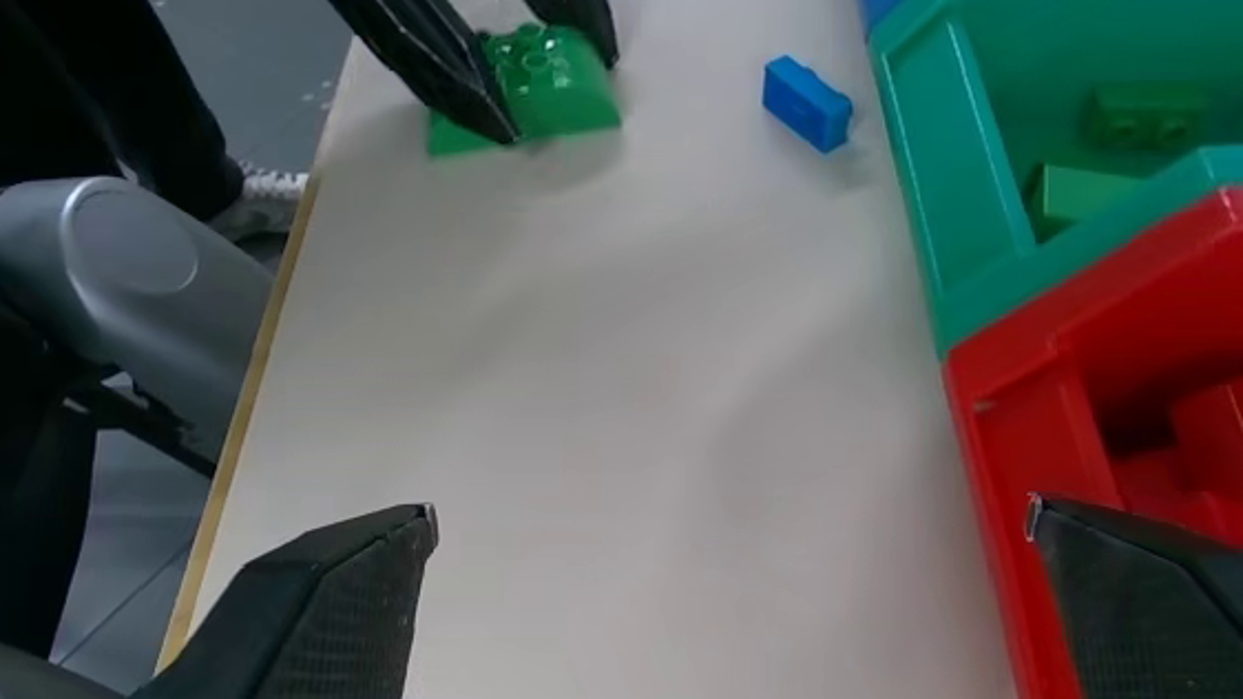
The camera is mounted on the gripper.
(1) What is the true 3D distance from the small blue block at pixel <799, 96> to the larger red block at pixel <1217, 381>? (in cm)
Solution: 15.1 cm
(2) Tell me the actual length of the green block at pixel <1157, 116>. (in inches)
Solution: 1.4 in
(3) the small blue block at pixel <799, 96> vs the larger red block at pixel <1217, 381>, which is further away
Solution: The small blue block
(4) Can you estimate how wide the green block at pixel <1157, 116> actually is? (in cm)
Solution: 1.9 cm
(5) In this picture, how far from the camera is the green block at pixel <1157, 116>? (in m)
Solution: 0.261 m
